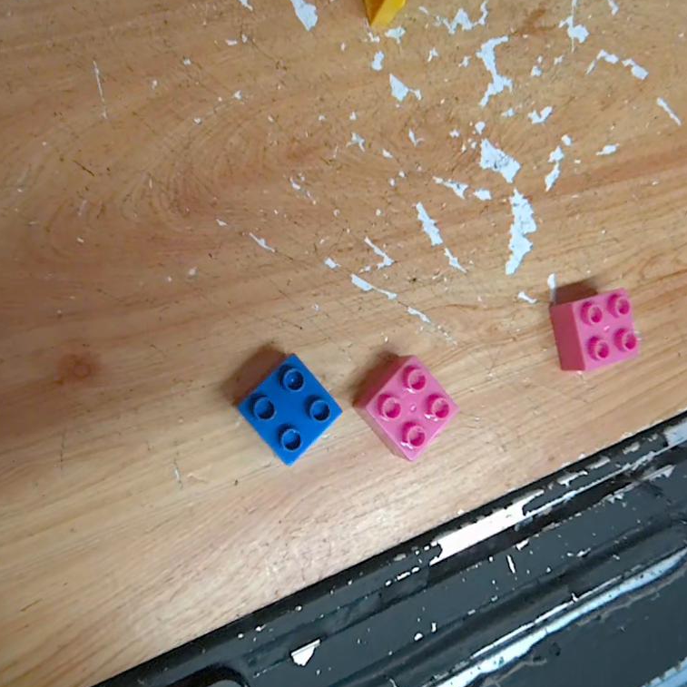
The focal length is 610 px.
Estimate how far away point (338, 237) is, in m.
0.28
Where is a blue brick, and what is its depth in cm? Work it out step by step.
Position in the image: (290, 409)
Opposite edges: (263, 379), (317, 439)
Size in pixels = sqrt((317 - 263)^2 + (439 - 379)^2) = 81 px
Actual size: about 3.2 cm
Depth = focal length * actual size / size in pixels = 610 * 3.2 / 81 = 24.1 cm
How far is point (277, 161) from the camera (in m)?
0.27
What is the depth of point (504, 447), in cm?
30.4
